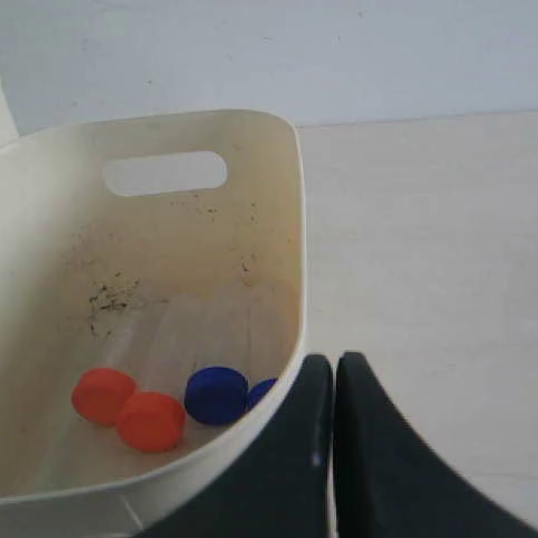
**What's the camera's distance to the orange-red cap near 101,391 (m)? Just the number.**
0.307

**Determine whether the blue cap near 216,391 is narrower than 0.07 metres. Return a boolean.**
True

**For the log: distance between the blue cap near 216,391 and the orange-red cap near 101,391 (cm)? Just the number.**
6.6

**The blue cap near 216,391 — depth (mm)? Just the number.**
299

